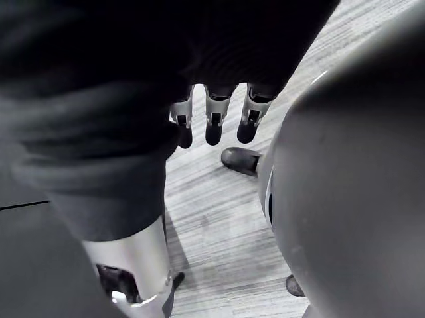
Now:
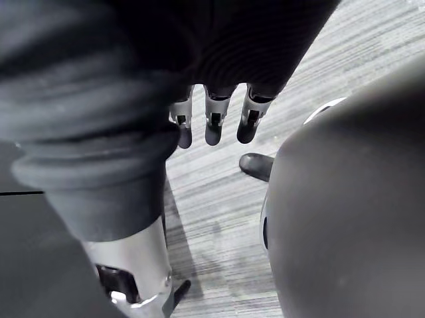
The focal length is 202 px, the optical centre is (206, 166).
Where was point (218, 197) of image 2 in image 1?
[204, 192]
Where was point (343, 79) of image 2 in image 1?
[316, 68]
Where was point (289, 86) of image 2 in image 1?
hidden
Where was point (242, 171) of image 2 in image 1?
[224, 165]
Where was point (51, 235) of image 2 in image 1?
[36, 243]
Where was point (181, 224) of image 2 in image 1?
[171, 220]
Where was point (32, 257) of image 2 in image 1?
[19, 264]
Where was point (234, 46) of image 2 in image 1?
on the gripper
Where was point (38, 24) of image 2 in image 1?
on the gripper
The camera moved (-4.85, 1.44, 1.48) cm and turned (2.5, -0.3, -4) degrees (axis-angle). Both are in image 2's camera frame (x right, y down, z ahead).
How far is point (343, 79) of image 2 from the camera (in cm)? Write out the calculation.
Same point in image 1: (316, 68)
Lens distortion: small
With the camera's turn undone = (316, 68) rotated by (-2.5, 0.3, 4) degrees = (321, 86)
Parallax in x = 321 - 343 = -22 px
Pixels from centre = 321 - 206 = 115 px
Depth = (focal length · move right - pixels from centre · move ahead) / parallax = (202 · (-4.85) - 115 · 1.48) / (-22) = (-979.7 - 170.2) / (-22) = -1149.9 / (-22) = 52.3 cm
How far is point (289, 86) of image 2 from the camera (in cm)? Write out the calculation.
Same point in image 1: hidden, so can't triangulate
Depth ≈ 56.1 cm
